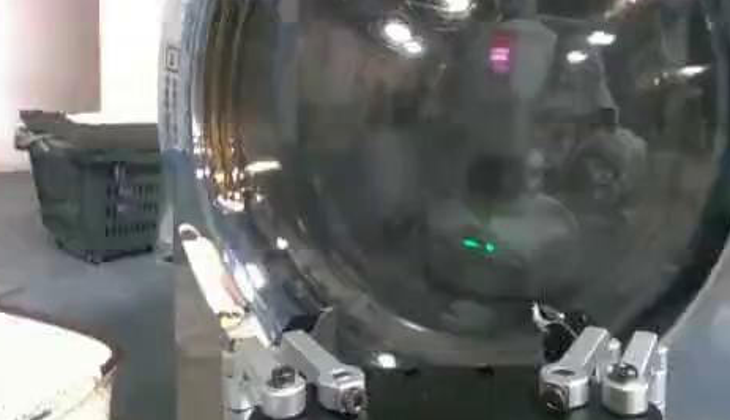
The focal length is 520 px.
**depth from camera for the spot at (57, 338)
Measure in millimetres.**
726

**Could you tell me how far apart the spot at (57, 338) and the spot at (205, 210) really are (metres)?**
0.376

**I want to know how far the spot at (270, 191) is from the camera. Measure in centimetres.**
53.3

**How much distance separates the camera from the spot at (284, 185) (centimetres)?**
53.7

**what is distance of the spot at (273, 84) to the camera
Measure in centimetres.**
51.2

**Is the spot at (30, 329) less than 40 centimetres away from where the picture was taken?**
No

